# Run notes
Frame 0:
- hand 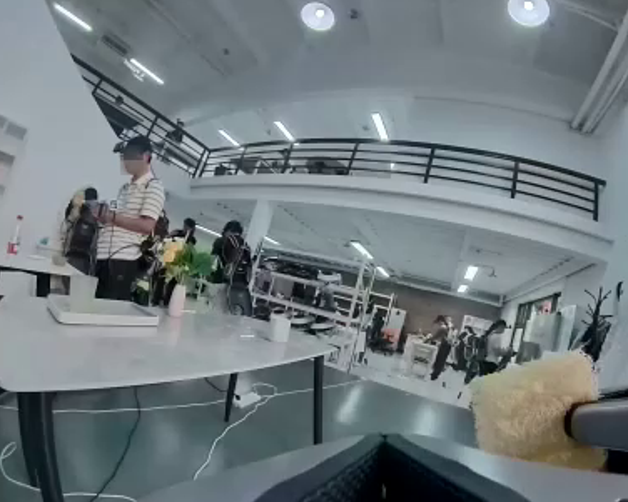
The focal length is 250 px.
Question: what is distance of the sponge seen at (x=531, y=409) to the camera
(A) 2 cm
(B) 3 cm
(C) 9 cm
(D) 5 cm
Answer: (C) 9 cm

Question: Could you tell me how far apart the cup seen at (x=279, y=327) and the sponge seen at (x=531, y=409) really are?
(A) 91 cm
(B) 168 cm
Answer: (A) 91 cm

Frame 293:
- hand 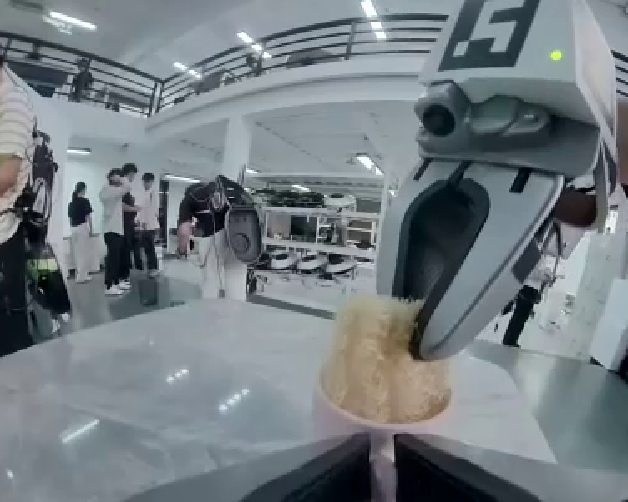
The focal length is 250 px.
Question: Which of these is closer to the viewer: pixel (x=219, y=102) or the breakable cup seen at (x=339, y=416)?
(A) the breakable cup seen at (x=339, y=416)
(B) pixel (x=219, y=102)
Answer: (A) the breakable cup seen at (x=339, y=416)

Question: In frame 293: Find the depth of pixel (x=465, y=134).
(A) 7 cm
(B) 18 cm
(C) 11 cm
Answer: (C) 11 cm

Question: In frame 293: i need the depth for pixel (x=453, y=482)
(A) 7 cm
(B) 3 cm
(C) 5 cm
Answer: (C) 5 cm

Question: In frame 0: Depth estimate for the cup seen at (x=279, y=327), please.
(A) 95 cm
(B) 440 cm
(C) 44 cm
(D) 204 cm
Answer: (A) 95 cm

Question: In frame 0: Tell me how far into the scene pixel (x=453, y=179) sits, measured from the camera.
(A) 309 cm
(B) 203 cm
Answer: (A) 309 cm

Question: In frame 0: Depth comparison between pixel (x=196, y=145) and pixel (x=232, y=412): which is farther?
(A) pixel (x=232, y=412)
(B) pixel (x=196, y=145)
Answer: (B) pixel (x=196, y=145)

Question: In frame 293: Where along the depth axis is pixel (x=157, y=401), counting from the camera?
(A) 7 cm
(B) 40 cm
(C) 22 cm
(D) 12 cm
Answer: (C) 22 cm

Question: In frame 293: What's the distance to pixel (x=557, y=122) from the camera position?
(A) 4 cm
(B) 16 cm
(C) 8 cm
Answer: (C) 8 cm

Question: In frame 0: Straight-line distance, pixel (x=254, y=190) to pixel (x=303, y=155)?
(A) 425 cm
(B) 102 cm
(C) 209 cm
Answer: (B) 102 cm

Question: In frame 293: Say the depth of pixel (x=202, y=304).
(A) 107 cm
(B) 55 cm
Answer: (B) 55 cm

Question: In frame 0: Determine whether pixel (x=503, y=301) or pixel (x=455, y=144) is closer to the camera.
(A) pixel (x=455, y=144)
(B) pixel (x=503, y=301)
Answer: (A) pixel (x=455, y=144)

